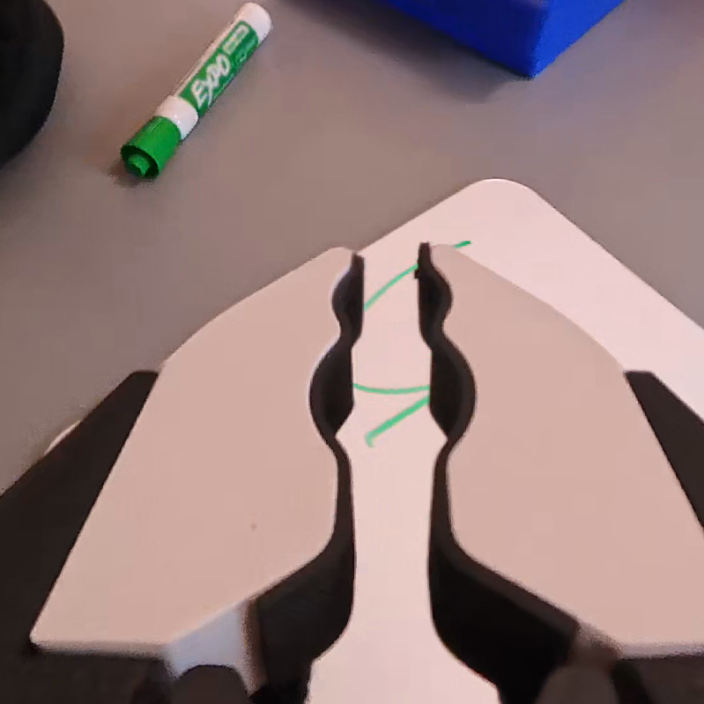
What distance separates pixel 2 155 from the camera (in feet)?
1.00

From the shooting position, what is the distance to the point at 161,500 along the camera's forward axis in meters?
0.08

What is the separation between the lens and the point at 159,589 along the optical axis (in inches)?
2.79

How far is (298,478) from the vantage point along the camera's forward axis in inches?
3.19

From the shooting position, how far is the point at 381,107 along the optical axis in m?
0.34

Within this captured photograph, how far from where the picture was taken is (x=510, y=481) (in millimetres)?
80

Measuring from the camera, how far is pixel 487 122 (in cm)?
33.9

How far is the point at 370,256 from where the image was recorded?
0.29 metres
